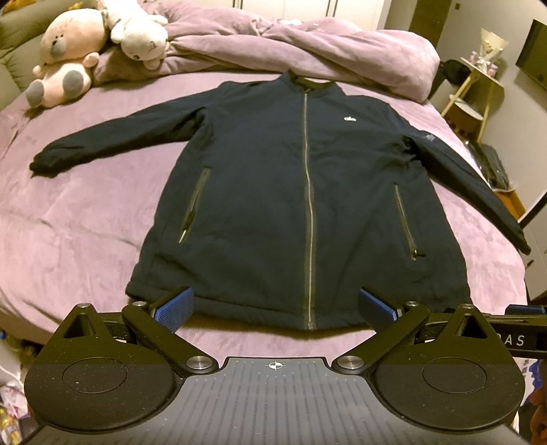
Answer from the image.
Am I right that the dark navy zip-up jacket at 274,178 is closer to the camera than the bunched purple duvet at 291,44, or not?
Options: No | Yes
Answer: Yes
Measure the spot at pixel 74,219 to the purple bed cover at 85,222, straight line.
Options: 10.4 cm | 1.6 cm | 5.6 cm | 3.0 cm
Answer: 3.0 cm
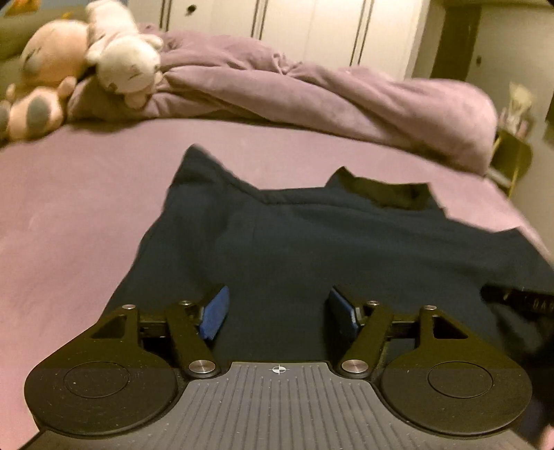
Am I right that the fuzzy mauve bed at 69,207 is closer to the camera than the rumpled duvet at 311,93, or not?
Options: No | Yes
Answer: Yes
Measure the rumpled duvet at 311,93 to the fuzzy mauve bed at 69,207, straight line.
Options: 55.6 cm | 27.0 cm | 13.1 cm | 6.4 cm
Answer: 55.6 cm
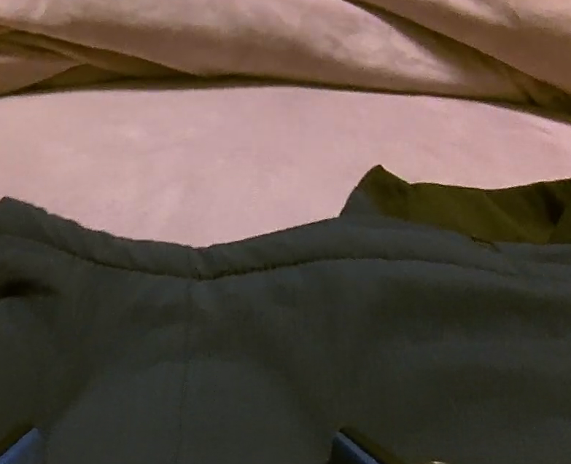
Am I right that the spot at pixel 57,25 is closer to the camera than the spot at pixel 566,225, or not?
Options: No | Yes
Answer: No
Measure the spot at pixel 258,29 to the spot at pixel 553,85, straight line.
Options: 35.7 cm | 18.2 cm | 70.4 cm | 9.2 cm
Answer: 35.7 cm
